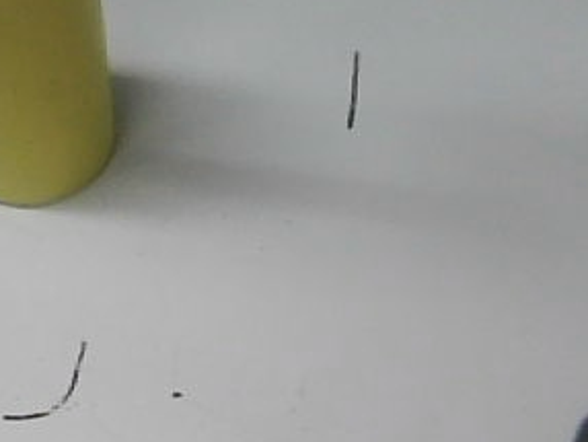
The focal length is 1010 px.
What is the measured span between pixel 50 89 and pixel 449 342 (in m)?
0.158

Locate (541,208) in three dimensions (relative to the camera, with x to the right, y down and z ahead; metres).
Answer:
(0.092, -0.004, 0.383)

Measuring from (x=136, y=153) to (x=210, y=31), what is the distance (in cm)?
6.6

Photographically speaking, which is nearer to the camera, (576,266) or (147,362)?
(147,362)

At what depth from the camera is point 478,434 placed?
33.5 cm

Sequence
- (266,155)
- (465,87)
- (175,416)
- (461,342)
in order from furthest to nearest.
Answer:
1. (465,87)
2. (266,155)
3. (461,342)
4. (175,416)

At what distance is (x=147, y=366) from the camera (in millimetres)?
337

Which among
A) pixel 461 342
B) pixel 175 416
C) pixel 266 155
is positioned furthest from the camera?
pixel 266 155

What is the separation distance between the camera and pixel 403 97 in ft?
1.326

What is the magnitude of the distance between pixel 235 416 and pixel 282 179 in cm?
9.5

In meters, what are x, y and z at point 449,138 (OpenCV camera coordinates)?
(0.060, -0.032, 0.396)

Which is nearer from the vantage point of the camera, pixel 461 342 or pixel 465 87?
pixel 461 342

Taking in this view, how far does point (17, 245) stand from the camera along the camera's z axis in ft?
1.165

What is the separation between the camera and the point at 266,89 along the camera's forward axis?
0.400 m

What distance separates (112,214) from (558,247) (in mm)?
163

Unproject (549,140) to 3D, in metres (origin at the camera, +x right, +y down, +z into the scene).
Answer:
(0.099, -0.031, 0.400)

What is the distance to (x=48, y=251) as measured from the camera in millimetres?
355

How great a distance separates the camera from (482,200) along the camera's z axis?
0.383 metres

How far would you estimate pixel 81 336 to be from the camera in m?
0.340

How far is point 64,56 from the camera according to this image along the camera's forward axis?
1.006 feet

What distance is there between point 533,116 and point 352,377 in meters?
0.135

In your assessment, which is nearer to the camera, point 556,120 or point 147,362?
point 147,362
